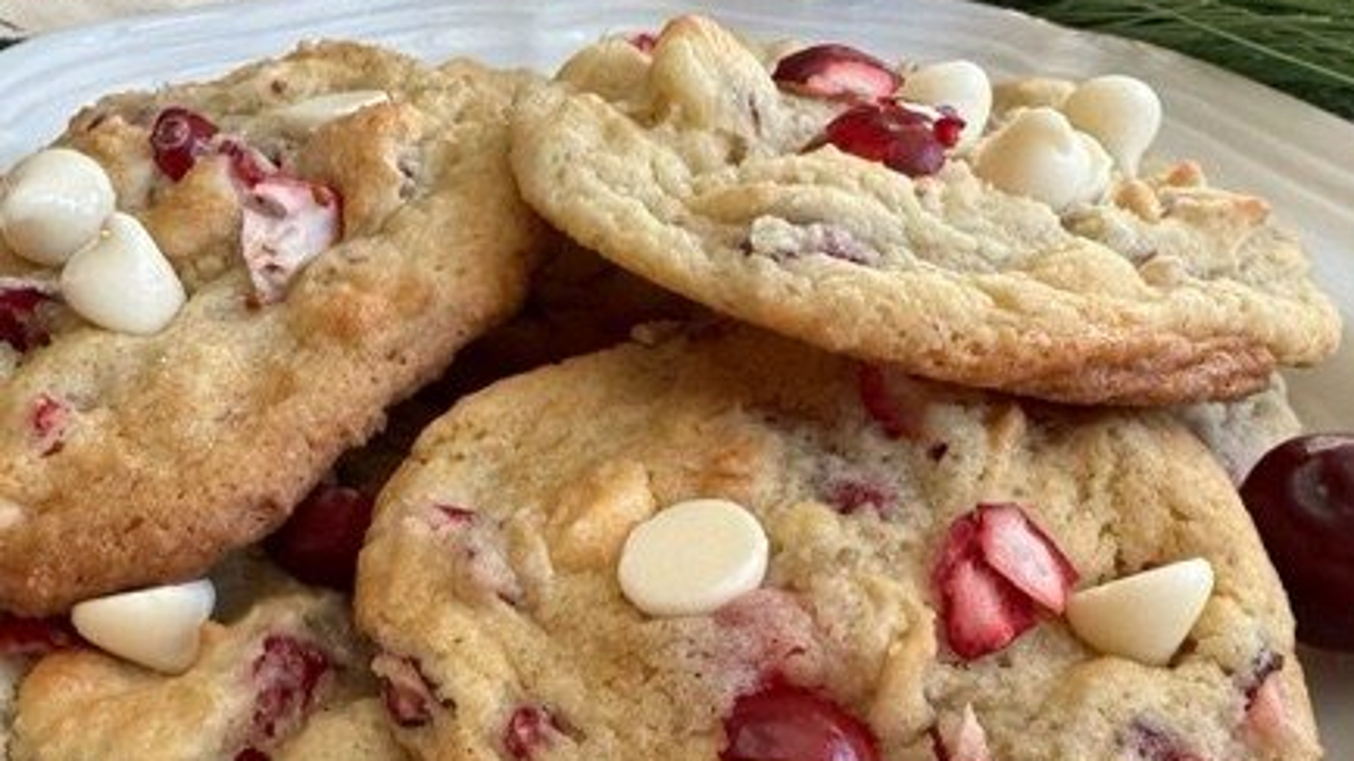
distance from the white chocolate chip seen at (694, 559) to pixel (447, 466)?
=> roughly 0.9 in
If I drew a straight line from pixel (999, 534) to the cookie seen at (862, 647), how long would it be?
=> roughly 0.6 in
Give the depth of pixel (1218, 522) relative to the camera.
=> roughly 9.0 in
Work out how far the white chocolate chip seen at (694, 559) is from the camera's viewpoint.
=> roughly 8.6 in
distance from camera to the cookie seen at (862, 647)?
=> roughly 8.5 in
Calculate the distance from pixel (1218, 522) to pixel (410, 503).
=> roughly 2.4 in
